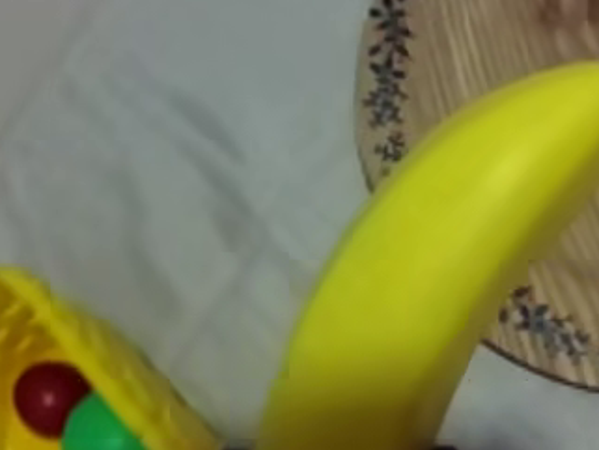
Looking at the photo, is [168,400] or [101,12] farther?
[101,12]

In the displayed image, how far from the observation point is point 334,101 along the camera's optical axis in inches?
16.19

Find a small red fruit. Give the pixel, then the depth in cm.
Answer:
(47,398), 38.3 cm

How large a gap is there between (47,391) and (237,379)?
0.364 ft

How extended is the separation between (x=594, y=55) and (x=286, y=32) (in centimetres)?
18.2

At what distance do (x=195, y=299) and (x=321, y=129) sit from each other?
12.5cm

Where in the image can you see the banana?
[430,275]

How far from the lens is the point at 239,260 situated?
421 mm

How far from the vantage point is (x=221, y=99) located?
17.32 inches

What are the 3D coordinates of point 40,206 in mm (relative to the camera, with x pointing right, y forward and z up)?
(-182, 484, 14)

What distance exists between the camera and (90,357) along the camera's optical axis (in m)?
0.323

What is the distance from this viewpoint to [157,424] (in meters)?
0.312

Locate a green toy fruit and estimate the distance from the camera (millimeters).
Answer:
[107, 449], 362 millimeters

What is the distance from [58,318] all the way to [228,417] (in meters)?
0.127

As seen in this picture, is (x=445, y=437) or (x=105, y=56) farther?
(x=105, y=56)

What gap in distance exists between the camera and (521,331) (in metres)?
0.346

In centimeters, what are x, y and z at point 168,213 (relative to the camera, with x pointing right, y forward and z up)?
(-8.1, 44.3, 0.7)

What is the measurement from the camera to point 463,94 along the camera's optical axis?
1.239 ft

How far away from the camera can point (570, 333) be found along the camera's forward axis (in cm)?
34.0

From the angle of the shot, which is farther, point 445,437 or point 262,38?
point 262,38
